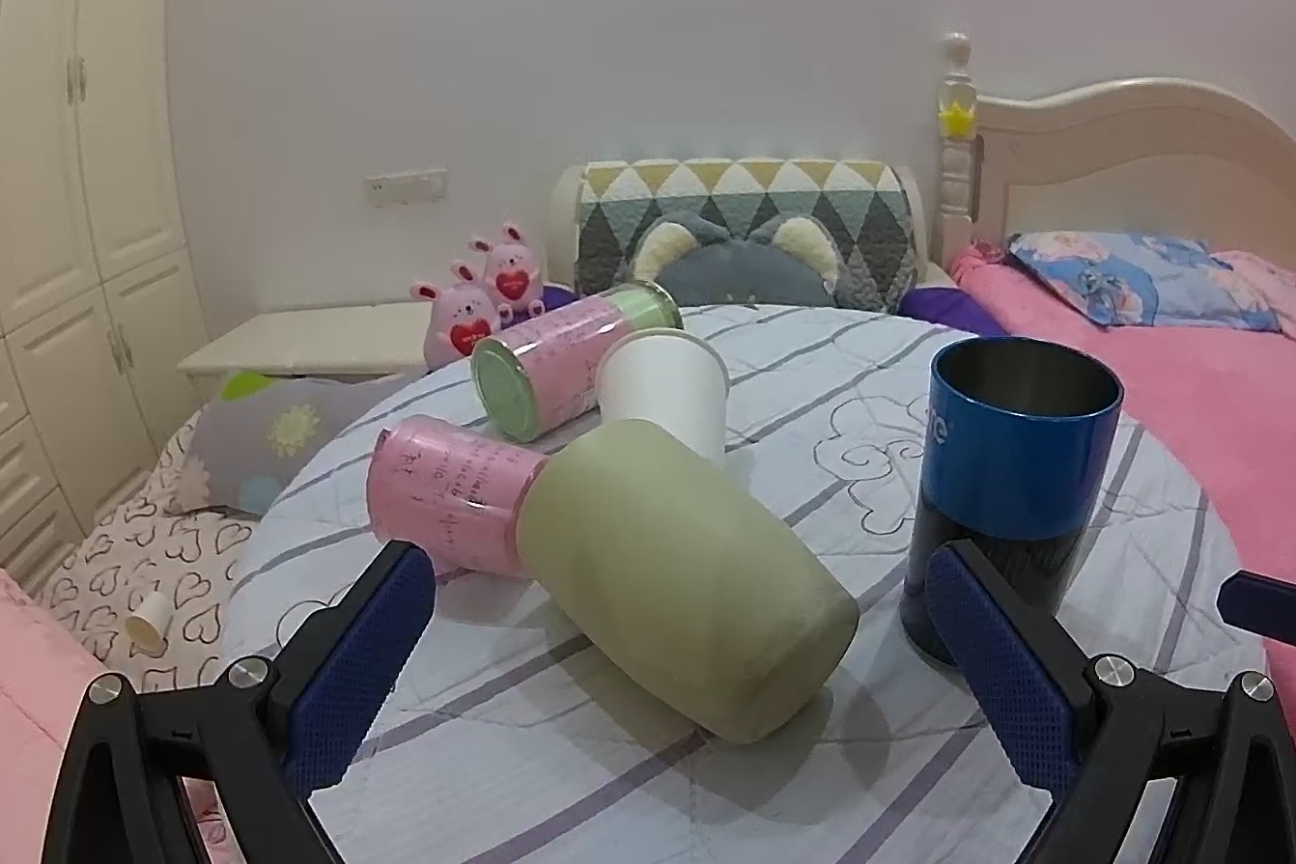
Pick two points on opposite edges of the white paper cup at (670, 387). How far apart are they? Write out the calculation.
Actual size ≈ 6.9 cm
Edge pixels: (599, 363), (726, 406)
Size in the image = √((726 − 599)² + (406 − 363)²) = 134 px
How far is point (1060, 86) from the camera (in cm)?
106.2
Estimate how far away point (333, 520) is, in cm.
27.1
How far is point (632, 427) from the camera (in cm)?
21.2
